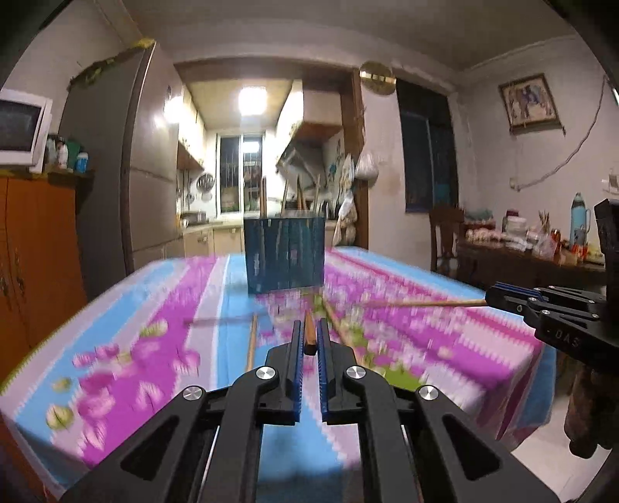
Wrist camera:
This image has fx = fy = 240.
**Question:** Distance of the wooden chair near 444,236 relative to the brown wooden chopstick near 308,333?
**Answer:** 2154 mm

**Question:** depth from camera for the brown wooden chopstick near 308,333
**Answer:** 116 mm

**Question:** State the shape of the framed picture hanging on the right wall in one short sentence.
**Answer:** The framed picture is rectangular.

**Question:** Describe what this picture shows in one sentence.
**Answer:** A black gripper reaches over a table with a colourful cloth, where thin wooden sticks lie near a dark blue container, with a kitchen in the background.

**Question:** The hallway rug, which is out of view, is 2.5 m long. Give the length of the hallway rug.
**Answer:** 2.5 m

**Question:** How far is the fridge near 128,173 from me, looking through this camera?
**Answer:** 701 mm

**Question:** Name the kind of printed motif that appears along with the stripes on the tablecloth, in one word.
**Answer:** Flowers

